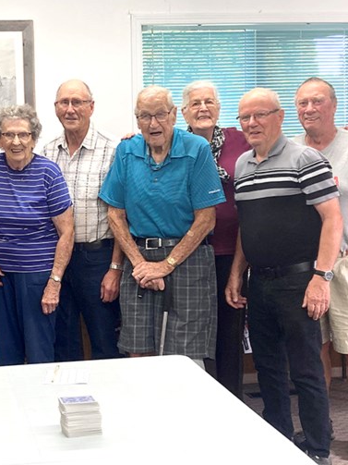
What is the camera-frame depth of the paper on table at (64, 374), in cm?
227.5
